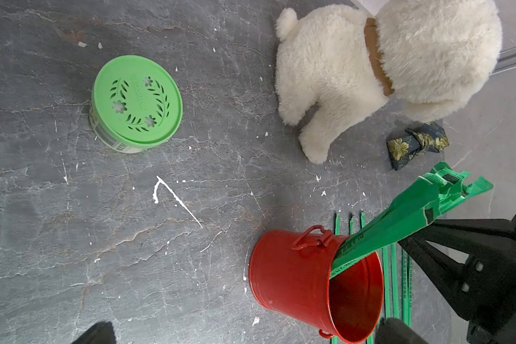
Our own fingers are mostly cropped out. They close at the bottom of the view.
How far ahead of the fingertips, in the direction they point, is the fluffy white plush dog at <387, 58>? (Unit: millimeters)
253 mm
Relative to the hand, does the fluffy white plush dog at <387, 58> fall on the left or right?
Right
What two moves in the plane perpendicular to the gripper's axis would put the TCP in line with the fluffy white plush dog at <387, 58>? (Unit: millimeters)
148 mm right, 67 mm up
